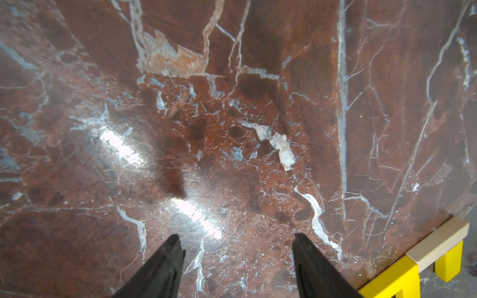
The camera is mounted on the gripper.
> What's the spacing between the jaw tips and the yellow bar at 392,281? Round it.
26 cm
